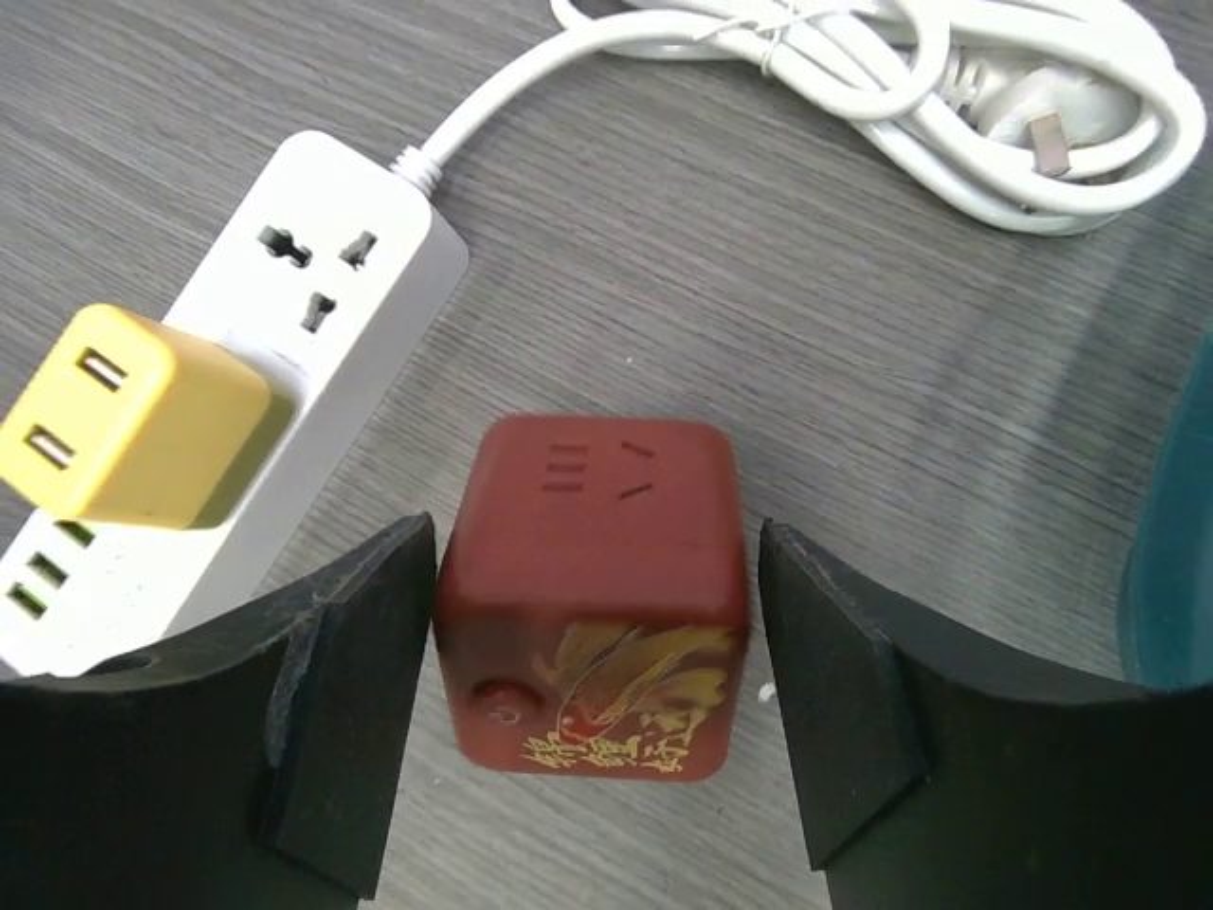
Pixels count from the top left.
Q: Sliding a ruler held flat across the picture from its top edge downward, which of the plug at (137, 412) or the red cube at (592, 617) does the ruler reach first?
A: The plug
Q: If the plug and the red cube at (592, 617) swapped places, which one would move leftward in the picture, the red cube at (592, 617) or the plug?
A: The red cube
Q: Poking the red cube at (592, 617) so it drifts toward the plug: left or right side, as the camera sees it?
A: Right
